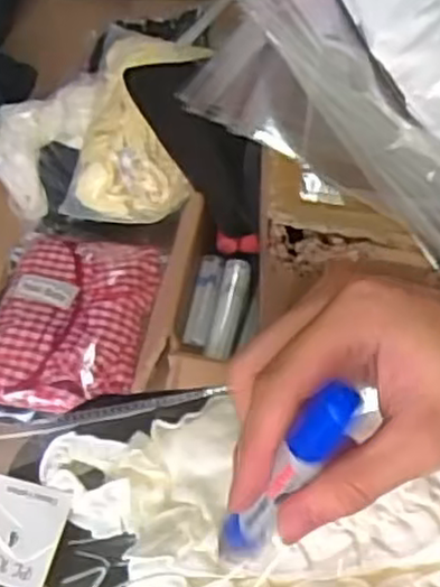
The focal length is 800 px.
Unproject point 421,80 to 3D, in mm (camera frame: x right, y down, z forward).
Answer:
(150, -158, 612)

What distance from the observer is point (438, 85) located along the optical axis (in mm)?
606

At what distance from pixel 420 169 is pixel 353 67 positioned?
0.356 feet

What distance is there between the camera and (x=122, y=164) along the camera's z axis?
1.157 meters

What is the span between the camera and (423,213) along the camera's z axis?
0.559 metres

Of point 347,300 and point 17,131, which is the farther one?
point 17,131

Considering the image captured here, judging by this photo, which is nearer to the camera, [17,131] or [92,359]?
[92,359]

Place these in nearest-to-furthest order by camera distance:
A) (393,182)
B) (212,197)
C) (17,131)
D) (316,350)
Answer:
(316,350)
(393,182)
(212,197)
(17,131)

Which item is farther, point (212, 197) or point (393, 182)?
point (212, 197)

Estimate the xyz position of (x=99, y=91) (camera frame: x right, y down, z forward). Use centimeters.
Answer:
(-18.4, -30.5, 123.9)

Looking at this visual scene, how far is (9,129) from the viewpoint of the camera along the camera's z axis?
1.276 metres

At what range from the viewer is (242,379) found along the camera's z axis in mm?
303

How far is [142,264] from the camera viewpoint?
1.137 metres

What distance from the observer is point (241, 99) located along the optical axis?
609 mm

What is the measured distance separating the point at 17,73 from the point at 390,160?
3.527 feet

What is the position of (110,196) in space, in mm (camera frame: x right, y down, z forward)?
(-158, -137, 1158)

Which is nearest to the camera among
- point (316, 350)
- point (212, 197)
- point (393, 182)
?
point (316, 350)

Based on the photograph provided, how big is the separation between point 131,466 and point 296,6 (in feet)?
1.395

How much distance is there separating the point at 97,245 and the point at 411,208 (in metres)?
0.662

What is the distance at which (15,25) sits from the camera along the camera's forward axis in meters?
1.544

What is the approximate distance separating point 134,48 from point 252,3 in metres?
0.605

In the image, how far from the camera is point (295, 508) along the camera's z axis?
279mm

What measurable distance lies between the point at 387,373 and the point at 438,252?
0.922 feet
